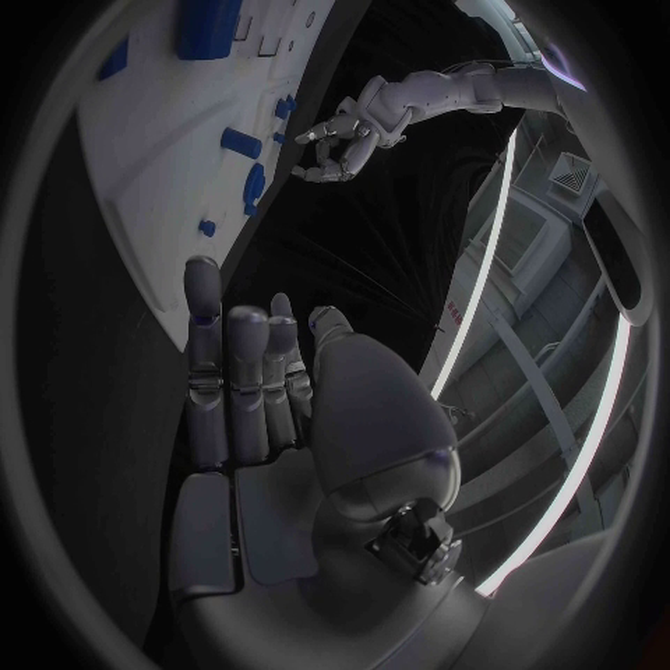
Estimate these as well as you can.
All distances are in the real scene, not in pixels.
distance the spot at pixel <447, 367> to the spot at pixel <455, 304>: 1.54 metres
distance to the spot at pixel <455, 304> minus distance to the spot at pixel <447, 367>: 1.02 metres
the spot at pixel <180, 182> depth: 0.10 metres
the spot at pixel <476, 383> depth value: 2.24 metres
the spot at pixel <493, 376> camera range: 2.05 metres
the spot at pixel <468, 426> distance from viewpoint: 2.15 metres
